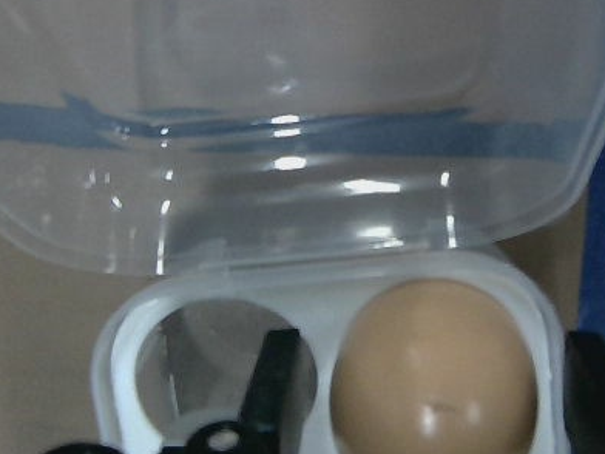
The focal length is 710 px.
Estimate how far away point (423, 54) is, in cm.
17.4
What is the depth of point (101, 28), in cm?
17.4
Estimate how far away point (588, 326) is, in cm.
18.8
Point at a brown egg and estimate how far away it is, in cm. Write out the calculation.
Pixel: (434, 399)
Edge pixels: (331, 393), (536, 393)
Span in the image = 536 − 331 = 205 px
Real span ≈ 4.0 cm
Depth = focal length × real span ÷ span in the image = 710 × 4.0 ÷ 205 = 13.9 cm
